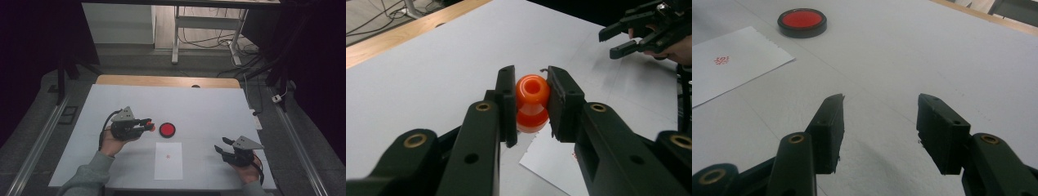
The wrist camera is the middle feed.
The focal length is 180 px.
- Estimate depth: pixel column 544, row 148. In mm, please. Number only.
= 229
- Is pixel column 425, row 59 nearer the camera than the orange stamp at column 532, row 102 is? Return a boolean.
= False
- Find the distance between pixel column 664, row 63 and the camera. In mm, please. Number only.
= 393
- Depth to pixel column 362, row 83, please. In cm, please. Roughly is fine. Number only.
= 27
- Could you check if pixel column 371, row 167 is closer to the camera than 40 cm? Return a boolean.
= True
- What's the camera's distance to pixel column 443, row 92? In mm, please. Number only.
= 276
